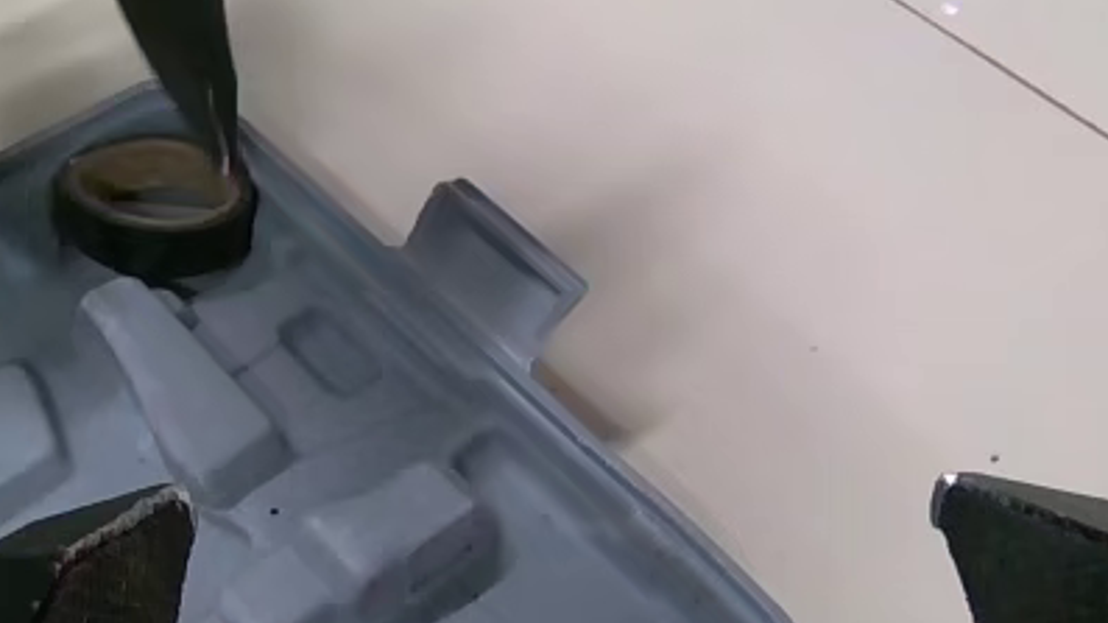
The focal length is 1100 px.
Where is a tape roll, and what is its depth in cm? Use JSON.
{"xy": [146, 202], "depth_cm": 24.5}
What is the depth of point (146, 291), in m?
0.231
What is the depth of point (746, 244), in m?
0.263
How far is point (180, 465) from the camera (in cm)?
21.2
